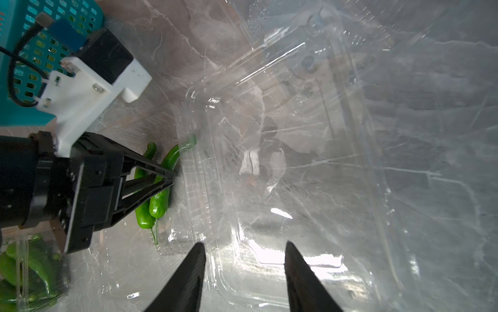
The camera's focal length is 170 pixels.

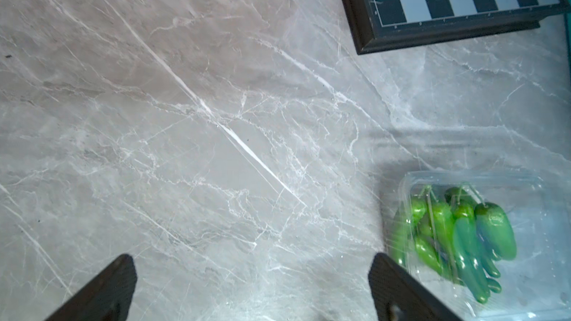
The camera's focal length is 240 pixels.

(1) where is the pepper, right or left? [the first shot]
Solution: left
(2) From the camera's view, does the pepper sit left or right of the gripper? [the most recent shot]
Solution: right
